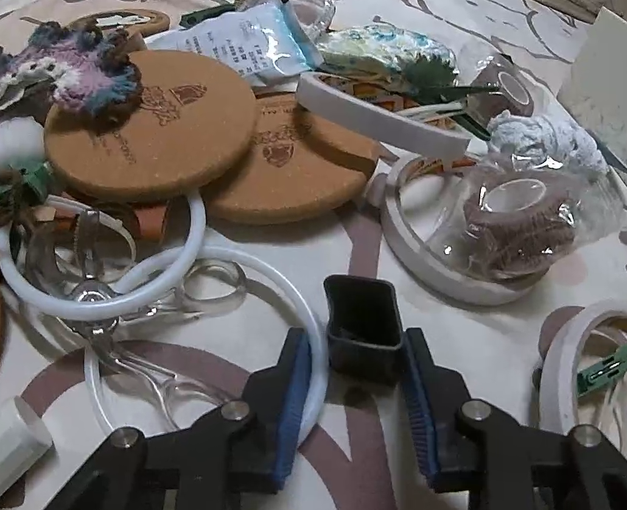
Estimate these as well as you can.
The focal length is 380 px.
Query: Ranking the point at x=472, y=153 and the point at x=311, y=290 by distance from the camera, which comes out farther? Return JSON.
Result: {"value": "point at x=472, y=153"}
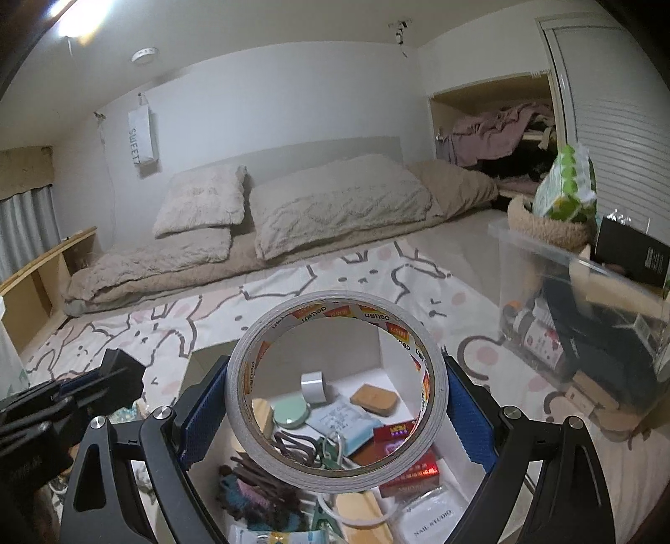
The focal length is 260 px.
Query: Ranking the point at x=549, y=314 and the point at x=323, y=207 by distance from the camera, which comes out farther? Return JSON.
Result: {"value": "point at x=323, y=207"}
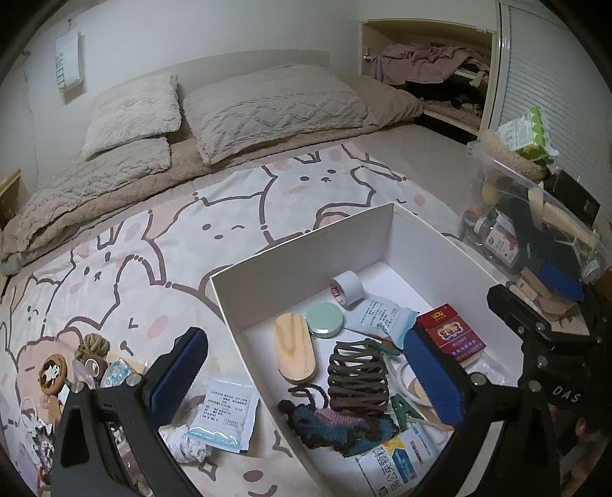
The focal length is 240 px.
Query: Ranking the point at x=387, y=395 and the point at x=319, y=260 by distance from the camera, which comes out farther? Return JSON.
Result: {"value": "point at x=319, y=260"}
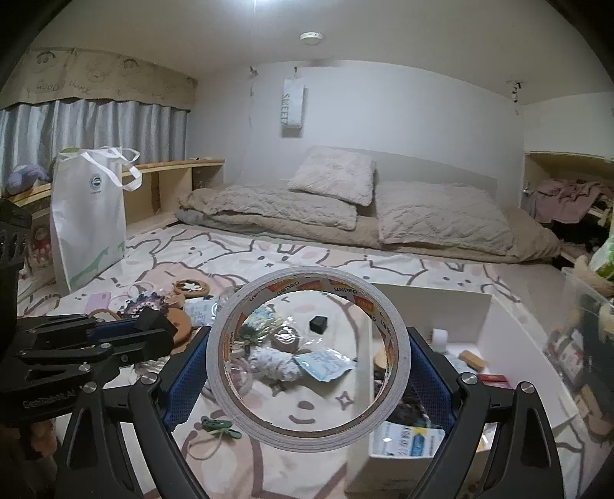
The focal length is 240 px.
Query: Ranking the point at x=142, y=296 and the point at x=185, y=379 by distance from the camera, which comes out farther? Return JSON.
Result: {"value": "point at x=142, y=296"}
